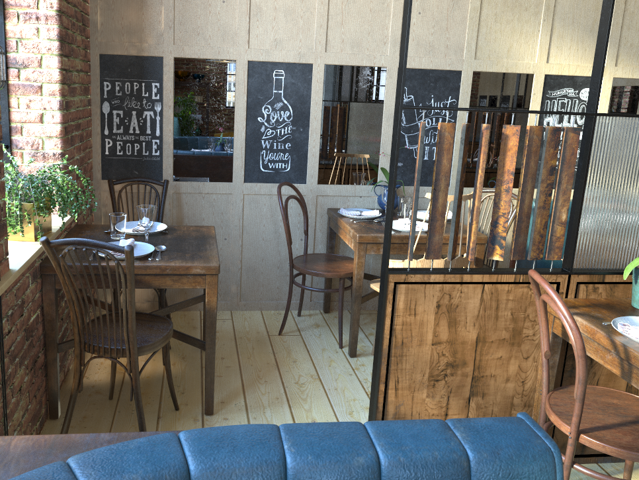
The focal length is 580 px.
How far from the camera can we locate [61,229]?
2.37 m

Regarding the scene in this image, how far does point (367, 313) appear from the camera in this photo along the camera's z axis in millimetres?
4081

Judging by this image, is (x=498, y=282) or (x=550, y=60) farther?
(x=550, y=60)

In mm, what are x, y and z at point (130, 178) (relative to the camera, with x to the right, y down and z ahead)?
(-1151, -374, 3456)

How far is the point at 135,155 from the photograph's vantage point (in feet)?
11.7

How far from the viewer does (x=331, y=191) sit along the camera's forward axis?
153 inches

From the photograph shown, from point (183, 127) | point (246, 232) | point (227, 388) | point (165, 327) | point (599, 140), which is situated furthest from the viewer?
point (246, 232)

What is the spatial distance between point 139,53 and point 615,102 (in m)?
3.19

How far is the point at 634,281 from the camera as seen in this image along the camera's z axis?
2.28 metres

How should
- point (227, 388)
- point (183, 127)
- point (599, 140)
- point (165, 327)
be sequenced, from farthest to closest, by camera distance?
1. point (183, 127)
2. point (227, 388)
3. point (165, 327)
4. point (599, 140)

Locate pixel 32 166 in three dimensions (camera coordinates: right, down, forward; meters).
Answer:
(-1.40, -0.36, 2.71)

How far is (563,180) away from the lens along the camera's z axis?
2.24 m

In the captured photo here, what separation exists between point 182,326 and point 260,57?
5.73ft

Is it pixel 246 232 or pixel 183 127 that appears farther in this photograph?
pixel 246 232

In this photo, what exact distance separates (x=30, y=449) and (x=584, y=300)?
6.58ft

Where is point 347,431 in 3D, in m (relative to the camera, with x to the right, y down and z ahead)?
(0.05, 0.37, 1.14)

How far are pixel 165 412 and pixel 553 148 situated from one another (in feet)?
6.48

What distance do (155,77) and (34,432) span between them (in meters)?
2.13

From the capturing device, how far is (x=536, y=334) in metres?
2.37

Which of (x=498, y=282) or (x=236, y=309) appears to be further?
(x=236, y=309)

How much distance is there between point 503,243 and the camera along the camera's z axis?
7.35ft

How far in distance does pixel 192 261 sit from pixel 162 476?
5.15ft

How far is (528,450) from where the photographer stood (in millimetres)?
1146
